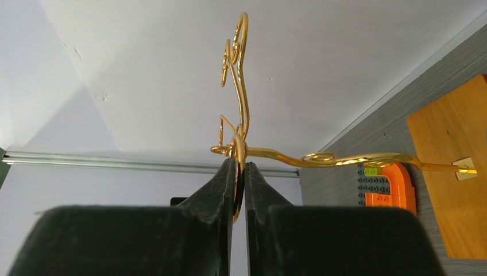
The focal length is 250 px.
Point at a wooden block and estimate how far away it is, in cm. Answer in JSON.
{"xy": [448, 125], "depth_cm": 33.9}
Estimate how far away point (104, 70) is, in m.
0.442
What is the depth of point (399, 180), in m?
0.410
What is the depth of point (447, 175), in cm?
33.8
